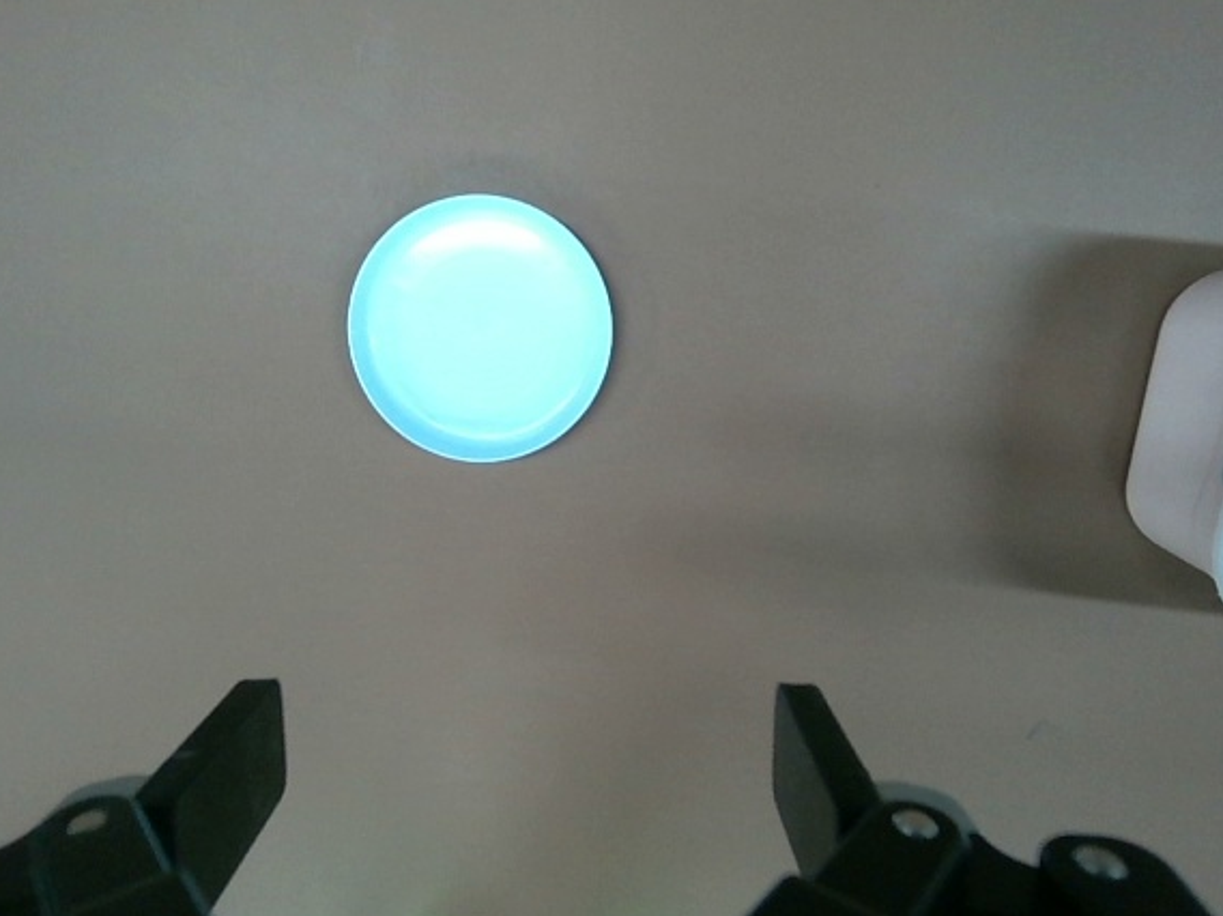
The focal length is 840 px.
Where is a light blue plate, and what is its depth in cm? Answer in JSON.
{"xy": [480, 310], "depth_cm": 58.9}
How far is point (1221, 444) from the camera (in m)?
0.47
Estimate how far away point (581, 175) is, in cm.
57.7
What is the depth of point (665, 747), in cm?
63.9
